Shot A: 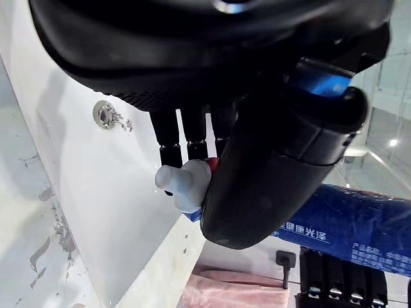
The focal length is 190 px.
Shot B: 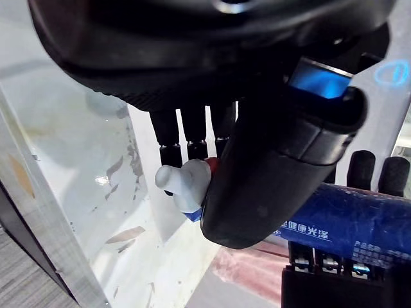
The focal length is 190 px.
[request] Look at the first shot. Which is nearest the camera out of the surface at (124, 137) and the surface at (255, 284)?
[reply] the surface at (124, 137)
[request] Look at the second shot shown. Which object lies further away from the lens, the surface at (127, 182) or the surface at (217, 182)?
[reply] the surface at (127, 182)
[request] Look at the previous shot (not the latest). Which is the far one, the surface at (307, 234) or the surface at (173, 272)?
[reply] the surface at (173, 272)
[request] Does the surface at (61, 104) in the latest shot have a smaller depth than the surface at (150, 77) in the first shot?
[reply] no
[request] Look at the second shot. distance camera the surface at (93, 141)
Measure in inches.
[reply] around 7.4 in
